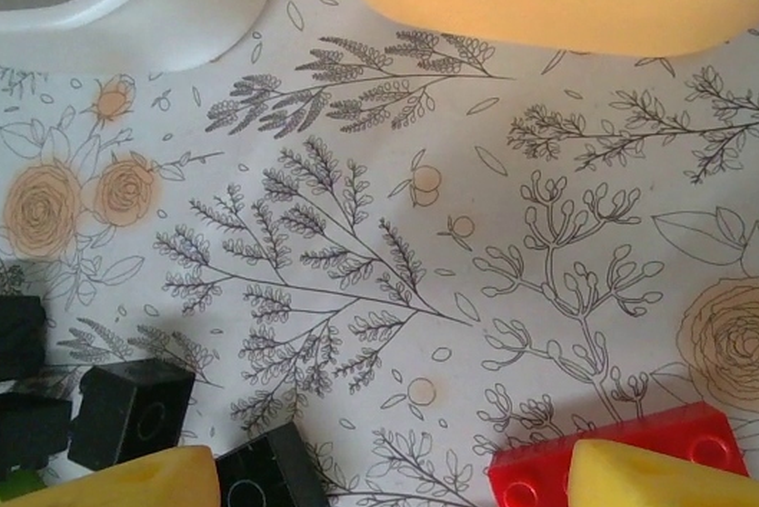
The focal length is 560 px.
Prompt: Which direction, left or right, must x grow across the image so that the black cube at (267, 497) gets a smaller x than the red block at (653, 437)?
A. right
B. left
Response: A. right

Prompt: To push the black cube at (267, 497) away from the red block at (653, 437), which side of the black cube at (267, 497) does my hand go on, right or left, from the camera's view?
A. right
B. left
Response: A. right

